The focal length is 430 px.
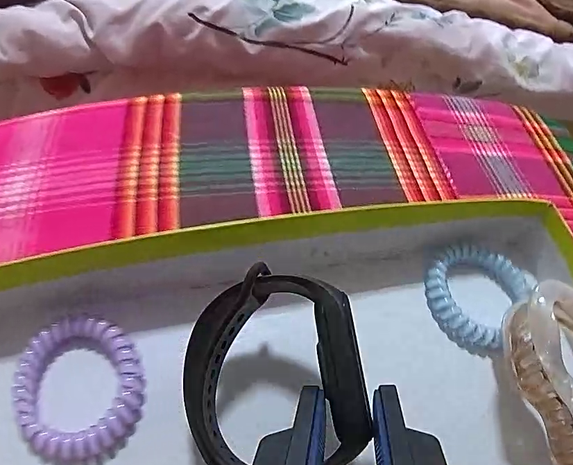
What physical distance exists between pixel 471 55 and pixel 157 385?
54.7cm

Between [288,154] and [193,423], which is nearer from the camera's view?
[193,423]

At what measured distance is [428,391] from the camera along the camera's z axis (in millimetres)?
150

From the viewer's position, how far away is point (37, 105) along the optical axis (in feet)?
1.479

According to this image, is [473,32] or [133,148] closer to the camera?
[133,148]

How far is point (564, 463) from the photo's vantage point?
0.118 meters

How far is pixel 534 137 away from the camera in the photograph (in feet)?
0.906

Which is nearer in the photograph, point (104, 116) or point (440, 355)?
point (440, 355)

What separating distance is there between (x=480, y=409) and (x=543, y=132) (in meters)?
0.239

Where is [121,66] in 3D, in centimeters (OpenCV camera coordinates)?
(-19.2, -19.2, 43.7)

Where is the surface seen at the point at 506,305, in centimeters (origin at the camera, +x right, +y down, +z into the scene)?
(10.2, 3.3, 17.8)

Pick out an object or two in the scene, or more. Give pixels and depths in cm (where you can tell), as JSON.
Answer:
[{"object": "tray", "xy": [558, 225], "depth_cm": 17.6}, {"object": "black wristband", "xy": [218, 357], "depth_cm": 12.8}, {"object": "plaid cloth", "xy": [66, 177], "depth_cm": 19.4}, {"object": "purple hair tie", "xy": [80, 391]}, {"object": "blue hair tie", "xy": [472, 301]}]

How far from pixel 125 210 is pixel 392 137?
0.498 feet

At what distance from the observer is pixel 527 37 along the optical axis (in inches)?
22.64

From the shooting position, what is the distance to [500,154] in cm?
25.4

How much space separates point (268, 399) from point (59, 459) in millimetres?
80

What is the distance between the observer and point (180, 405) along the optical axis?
13.6cm

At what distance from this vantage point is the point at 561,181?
0.825 feet
